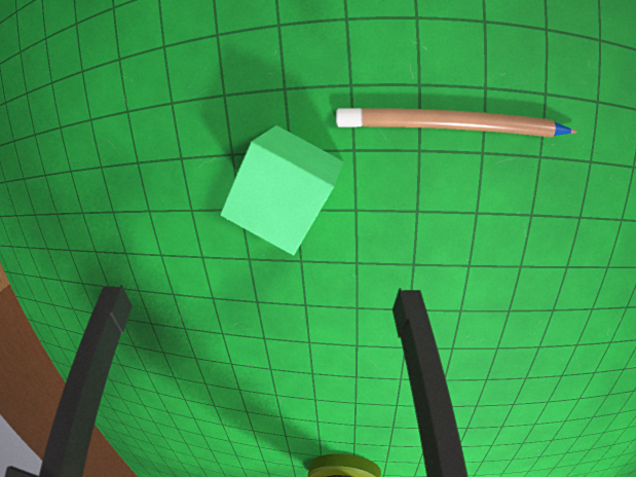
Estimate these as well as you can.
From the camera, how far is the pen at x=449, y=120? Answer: about 18.4 cm
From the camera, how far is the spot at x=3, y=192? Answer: about 28.3 cm
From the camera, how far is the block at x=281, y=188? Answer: about 18.1 cm
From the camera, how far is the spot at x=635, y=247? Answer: about 20.0 cm
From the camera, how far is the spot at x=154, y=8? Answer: about 18.6 cm
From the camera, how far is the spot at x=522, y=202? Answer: about 20.6 cm
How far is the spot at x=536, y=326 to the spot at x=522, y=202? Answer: about 11.0 cm
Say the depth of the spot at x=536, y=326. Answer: about 24.6 cm
